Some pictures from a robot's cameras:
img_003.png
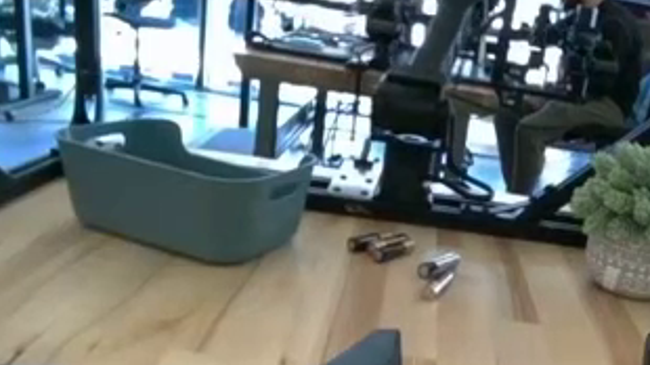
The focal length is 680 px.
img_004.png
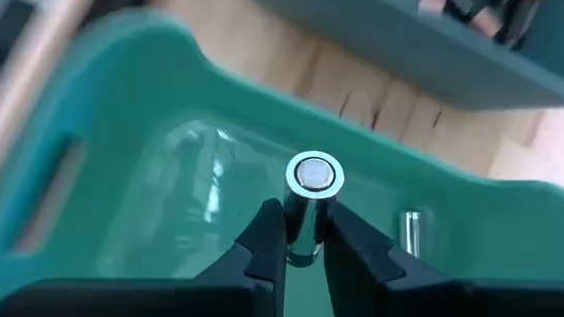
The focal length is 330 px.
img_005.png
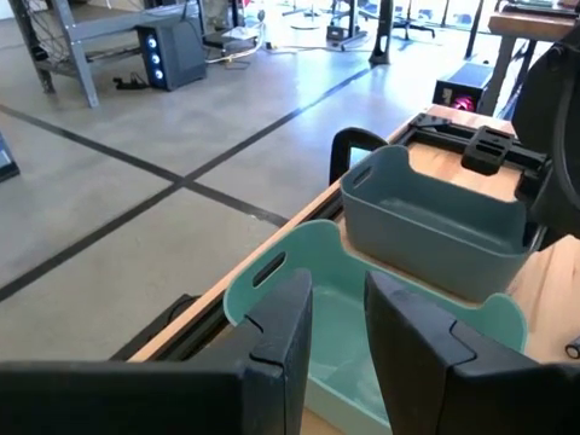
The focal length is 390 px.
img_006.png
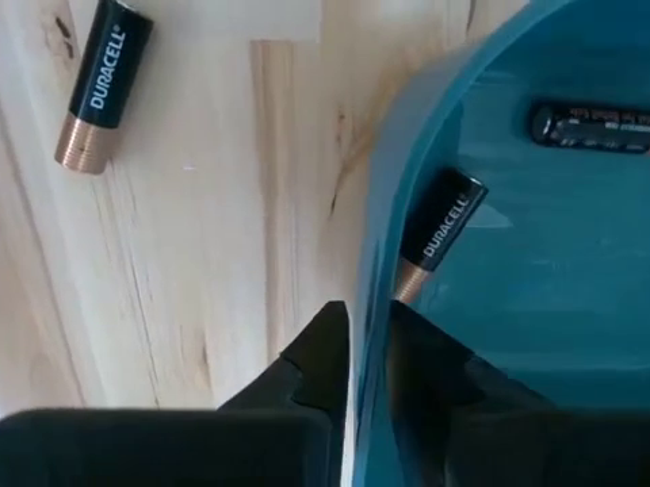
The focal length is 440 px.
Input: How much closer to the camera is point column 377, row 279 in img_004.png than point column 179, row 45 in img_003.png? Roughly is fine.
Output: 3.37 m.
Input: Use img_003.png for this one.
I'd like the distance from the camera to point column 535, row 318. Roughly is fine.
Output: 0.47 m.
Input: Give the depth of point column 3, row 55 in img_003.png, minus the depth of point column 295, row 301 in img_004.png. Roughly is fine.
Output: 3.61 m.
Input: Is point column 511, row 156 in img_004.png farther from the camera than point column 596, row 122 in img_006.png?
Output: Yes.
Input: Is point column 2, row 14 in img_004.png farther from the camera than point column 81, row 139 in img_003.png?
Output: No.
